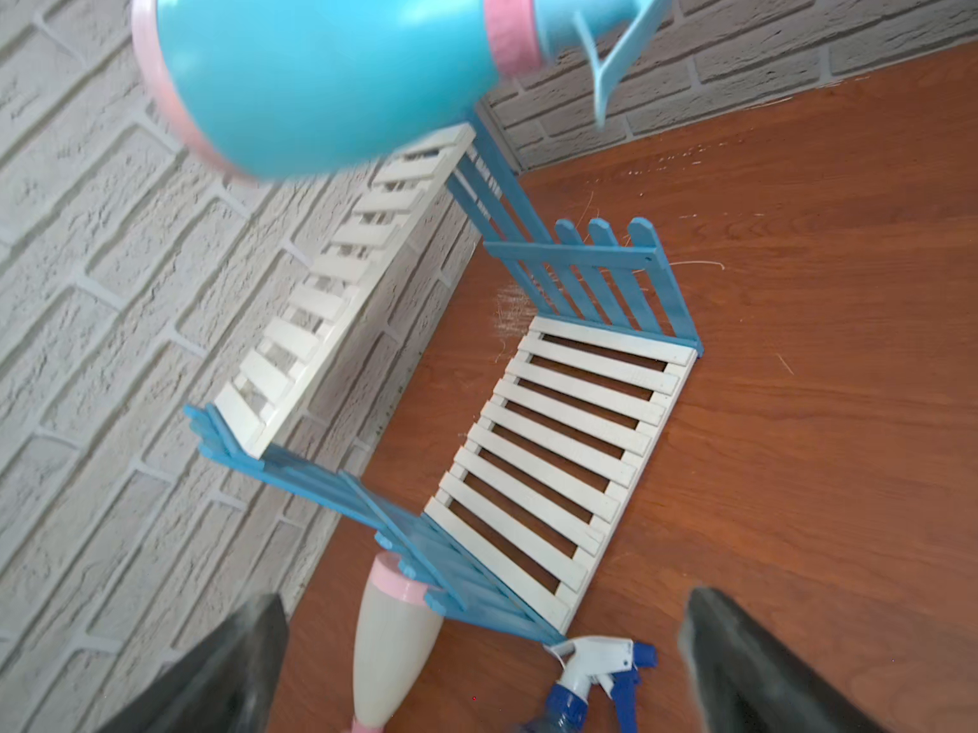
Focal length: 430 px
> If the spray bottle at pixel <607, 662> were picked up and set down at the light-blue bottle at pixel <305, 69>, which way would it have moved across the image: left or right?
Left
> Down or up — which way should the gripper shift in the frame to retreat from the light-blue bottle at pixel <305, 69>?
Down
> Moving the light-blue bottle at pixel <305, 69> so it sits at the spray bottle at pixel <607, 662>: farther from the camera, or closer to the camera?
Farther
> Up or down in the image: which way must the spray bottle at pixel <607, 662> move to reach the light-blue bottle at pixel <305, 69>?
Up
